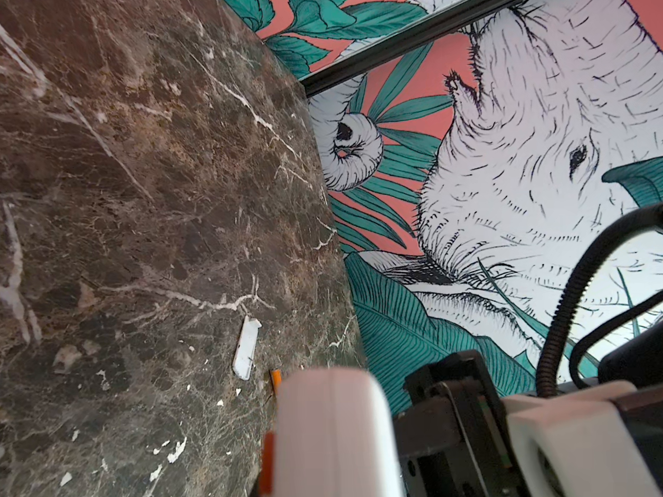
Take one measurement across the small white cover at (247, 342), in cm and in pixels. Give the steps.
True span ≈ 6.1 cm
Edges: (239, 378), (254, 318)
Apparent span = √((254 - 239)² + (378 - 318)²) = 62 px
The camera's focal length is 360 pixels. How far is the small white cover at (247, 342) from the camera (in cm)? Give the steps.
Distance from the camera = focal length · true span / apparent span = 360 · 6.1 / 62 = 35.4 cm
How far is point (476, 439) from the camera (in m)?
0.16
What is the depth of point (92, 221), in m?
0.23
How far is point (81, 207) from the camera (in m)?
0.23
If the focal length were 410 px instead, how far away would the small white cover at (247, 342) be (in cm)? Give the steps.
Distance from the camera = focal length · true span / apparent span = 410 · 6.1 / 62 = 40.3 cm
